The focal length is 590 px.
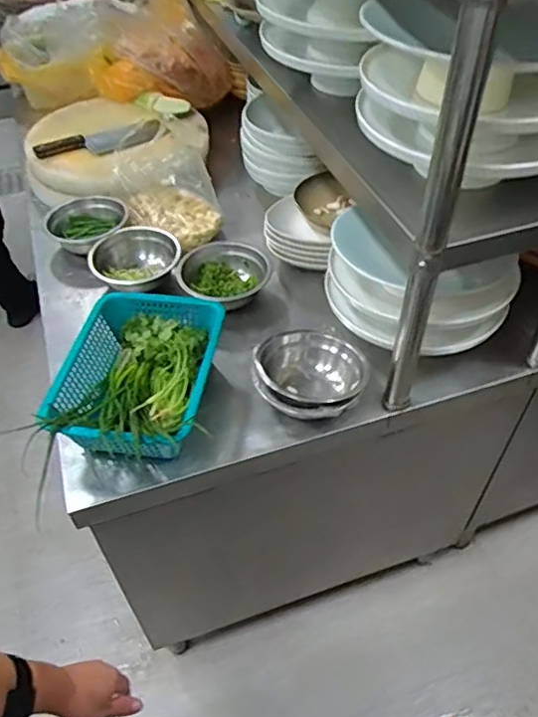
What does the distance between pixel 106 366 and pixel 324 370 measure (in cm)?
36.1

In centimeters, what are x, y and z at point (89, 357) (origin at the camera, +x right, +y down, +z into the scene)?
(-29.0, -0.1, 94.3)

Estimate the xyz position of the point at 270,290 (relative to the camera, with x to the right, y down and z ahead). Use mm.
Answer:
(4, -125, 1088)

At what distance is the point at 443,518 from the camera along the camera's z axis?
1.304m

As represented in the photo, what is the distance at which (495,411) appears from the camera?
103.8 centimetres

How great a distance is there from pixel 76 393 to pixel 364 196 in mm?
725

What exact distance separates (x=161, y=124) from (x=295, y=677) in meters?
1.320

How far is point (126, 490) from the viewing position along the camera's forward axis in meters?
0.850

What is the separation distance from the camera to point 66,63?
1611 millimetres

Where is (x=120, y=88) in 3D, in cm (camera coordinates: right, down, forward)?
(-37.0, -67.5, 148.1)

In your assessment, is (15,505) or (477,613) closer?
(477,613)

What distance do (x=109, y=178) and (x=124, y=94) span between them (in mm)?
409

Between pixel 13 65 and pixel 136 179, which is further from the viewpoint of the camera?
pixel 13 65

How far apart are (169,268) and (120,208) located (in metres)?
0.232

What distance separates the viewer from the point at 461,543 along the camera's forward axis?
1583 mm

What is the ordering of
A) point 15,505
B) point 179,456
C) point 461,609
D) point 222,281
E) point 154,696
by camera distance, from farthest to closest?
1. point 15,505
2. point 461,609
3. point 154,696
4. point 222,281
5. point 179,456

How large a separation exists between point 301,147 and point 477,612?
1.218 metres

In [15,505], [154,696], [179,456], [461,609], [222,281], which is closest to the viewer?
[179,456]

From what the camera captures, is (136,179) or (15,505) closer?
(136,179)

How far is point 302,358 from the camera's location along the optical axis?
939 millimetres

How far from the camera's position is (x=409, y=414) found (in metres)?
0.943

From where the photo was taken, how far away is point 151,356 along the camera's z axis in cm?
92.5

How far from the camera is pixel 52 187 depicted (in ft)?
4.307
